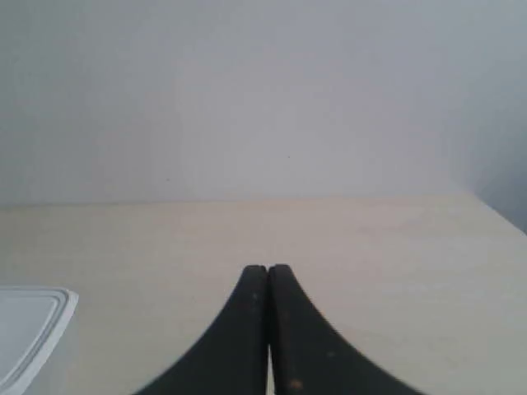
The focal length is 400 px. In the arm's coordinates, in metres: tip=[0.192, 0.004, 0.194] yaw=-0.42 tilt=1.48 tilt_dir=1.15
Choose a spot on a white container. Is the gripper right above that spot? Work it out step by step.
White container: pixel (29, 330)
Going straight down, the gripper lands: below the picture
Gap right in the picture ≈ -0.220 m
Gap up in the picture ≈ 0.204 m
Picture right, in the arm's axes = (cos(yaw), sin(yaw)) = (cos(-0.42), sin(-0.42)) = (0.913, -0.408)
Picture up, in the arm's axes = (-sin(yaw), cos(yaw)) = (0.408, 0.913)
Move = gap right × picture right + gap up × picture up = -0.220 × (0.913, -0.408) + 0.204 × (0.408, 0.913) = (-0.118, 0.276) m
Target = tip + move = (0.192, 0.004) + (-0.118, 0.276) = (0.074, 0.280) m
Distance to move = √((-0.118)² + 0.276²) = 0.300 m
Lined up (within 0.02 m)? 0.300 ≥ 0.02, so no
